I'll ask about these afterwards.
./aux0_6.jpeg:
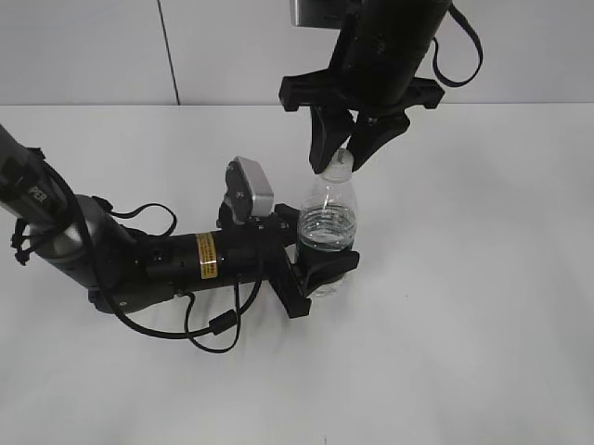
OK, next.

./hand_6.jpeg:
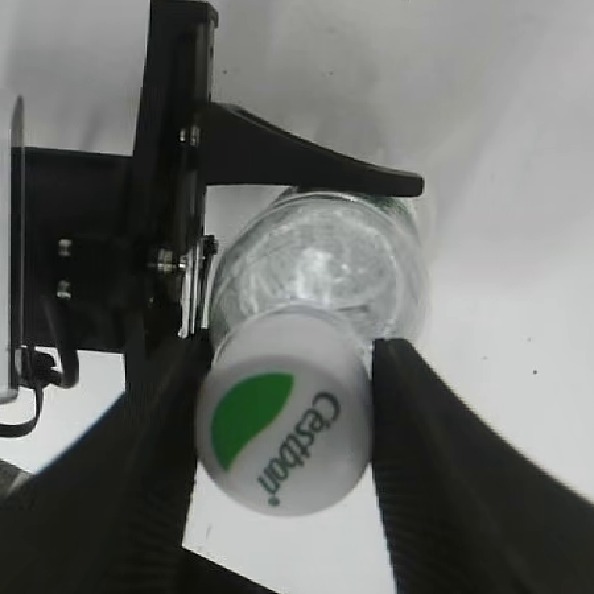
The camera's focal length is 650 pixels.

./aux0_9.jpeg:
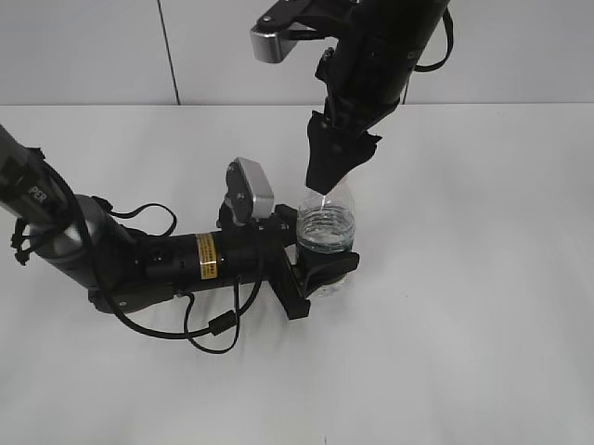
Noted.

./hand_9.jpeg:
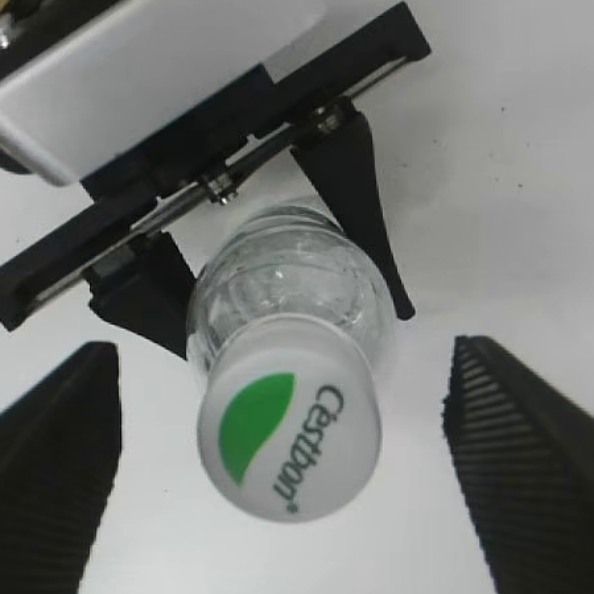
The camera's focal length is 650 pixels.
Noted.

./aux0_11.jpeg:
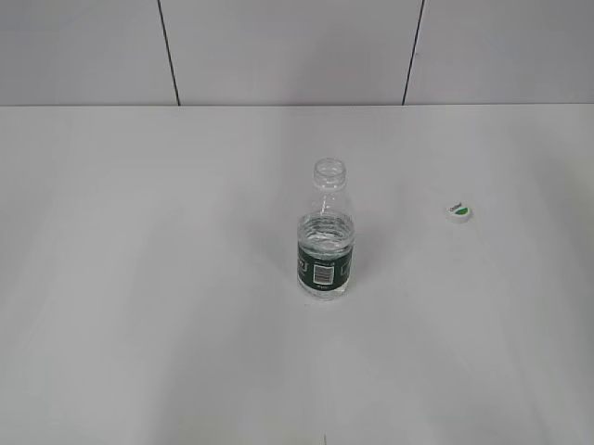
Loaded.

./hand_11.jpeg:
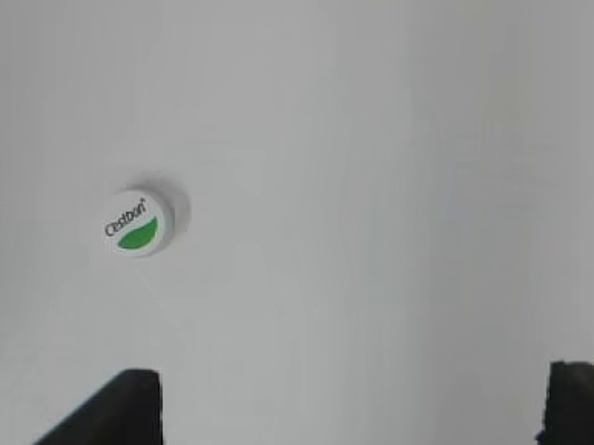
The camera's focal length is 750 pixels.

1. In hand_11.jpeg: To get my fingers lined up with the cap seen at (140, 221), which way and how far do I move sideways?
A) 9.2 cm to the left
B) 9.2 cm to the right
A
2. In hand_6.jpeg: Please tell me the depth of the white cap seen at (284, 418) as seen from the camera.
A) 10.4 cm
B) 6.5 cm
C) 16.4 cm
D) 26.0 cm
A
